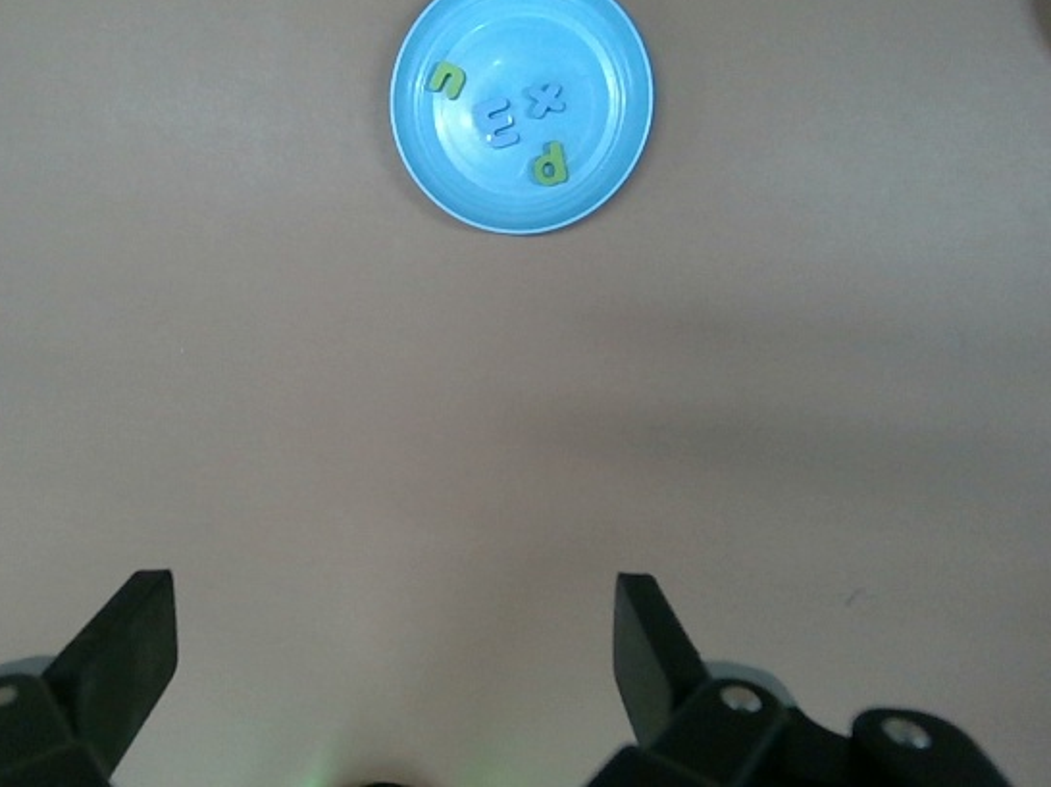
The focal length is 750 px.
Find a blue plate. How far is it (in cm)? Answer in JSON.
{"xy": [522, 76], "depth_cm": 58.0}
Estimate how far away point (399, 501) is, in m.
0.656
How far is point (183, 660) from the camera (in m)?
0.697
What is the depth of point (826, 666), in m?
0.660
